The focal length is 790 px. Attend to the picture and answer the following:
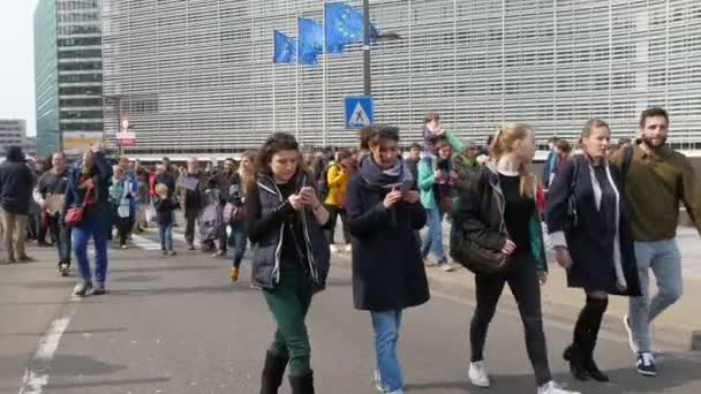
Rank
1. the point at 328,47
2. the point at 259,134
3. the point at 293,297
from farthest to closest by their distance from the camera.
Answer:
the point at 259,134, the point at 328,47, the point at 293,297

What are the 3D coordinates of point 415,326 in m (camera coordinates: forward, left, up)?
(7.61, -0.63, -1.26)

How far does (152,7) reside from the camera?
184ft

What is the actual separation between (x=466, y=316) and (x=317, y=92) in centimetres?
3682

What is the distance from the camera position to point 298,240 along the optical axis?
4457 millimetres

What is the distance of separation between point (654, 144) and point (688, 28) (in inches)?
915

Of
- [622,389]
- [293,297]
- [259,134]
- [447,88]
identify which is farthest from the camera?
[259,134]

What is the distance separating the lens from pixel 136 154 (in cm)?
5875

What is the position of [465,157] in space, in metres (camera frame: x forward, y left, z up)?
(9.20, -1.34, 0.47)

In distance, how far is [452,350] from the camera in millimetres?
6590

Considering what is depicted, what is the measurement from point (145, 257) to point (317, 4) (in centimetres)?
3227

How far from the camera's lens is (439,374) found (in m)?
5.81

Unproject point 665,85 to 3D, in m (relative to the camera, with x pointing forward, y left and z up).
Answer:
(27.66, -11.09, 3.91)

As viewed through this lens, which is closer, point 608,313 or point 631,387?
point 631,387

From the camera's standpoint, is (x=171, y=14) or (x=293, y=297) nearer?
(x=293, y=297)

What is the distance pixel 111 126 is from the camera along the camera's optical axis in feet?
229

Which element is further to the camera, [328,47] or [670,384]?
[328,47]

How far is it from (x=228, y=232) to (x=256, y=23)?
34.9 metres

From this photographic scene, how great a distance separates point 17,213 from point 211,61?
130ft

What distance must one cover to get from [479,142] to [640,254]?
96.0 feet

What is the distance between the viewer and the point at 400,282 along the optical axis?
15.8ft

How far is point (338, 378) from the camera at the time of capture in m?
5.77

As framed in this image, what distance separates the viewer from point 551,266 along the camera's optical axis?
10500mm
